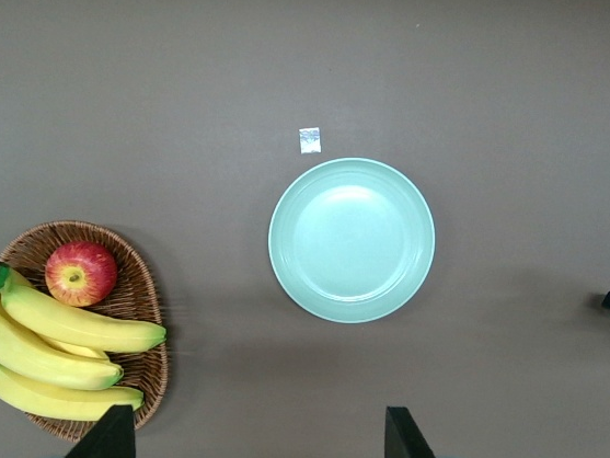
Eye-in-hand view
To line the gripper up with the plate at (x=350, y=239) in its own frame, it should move 87 mm to the right and 49 mm up.
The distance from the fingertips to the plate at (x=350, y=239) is 376 mm.
